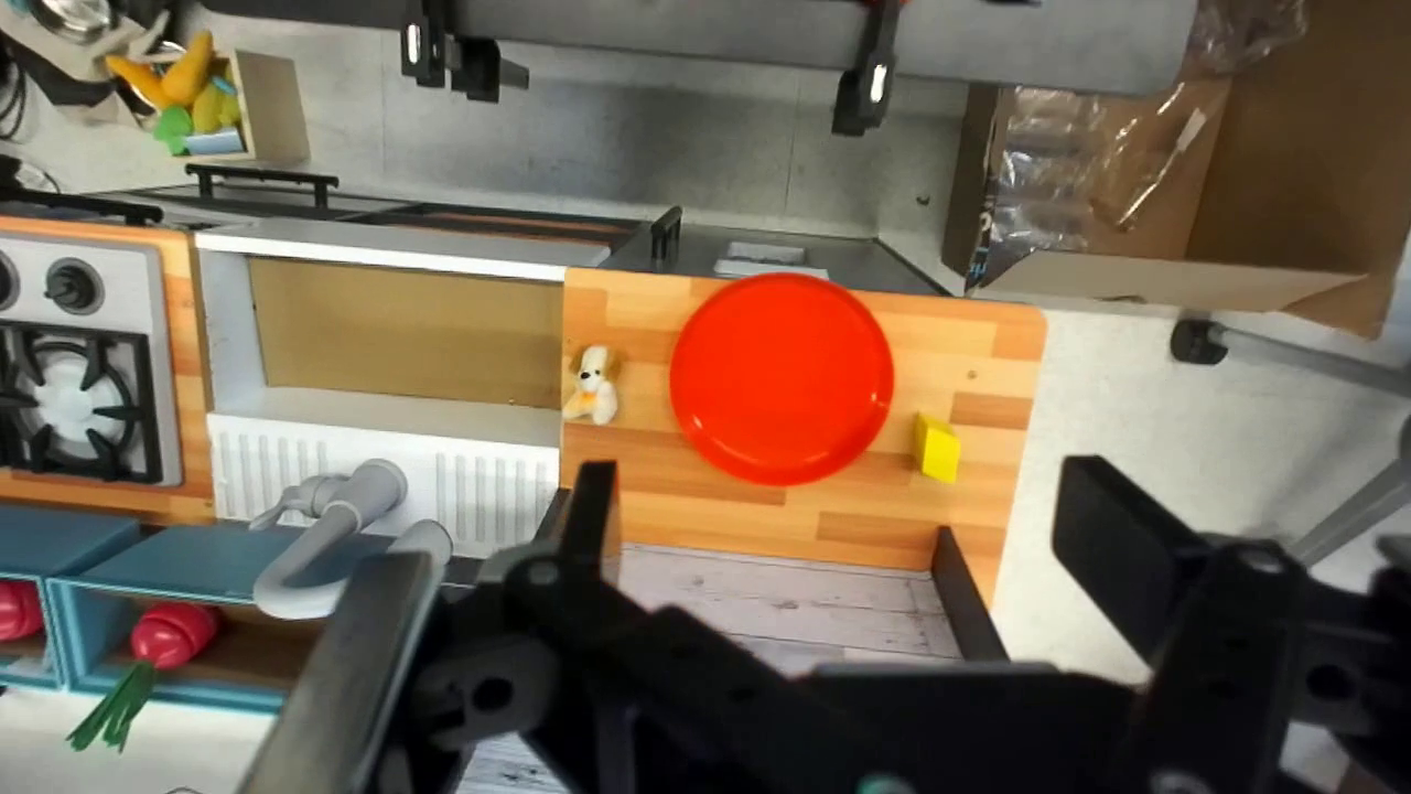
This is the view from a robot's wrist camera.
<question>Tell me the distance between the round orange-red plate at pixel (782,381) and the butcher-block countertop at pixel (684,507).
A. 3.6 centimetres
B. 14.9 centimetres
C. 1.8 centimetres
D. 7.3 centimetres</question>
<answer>B.</answer>
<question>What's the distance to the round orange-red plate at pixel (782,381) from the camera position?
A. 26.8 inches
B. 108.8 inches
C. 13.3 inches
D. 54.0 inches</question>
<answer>A.</answer>
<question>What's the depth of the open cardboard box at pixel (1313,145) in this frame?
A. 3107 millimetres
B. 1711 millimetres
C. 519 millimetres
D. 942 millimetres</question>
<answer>D.</answer>
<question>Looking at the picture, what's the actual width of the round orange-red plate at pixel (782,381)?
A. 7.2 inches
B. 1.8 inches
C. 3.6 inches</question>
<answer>A.</answer>
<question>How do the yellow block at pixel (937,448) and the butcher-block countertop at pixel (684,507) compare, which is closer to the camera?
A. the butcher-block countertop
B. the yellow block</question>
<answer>B.</answer>
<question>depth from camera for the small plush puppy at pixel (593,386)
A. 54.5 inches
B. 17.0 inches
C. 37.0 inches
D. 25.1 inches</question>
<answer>D.</answer>
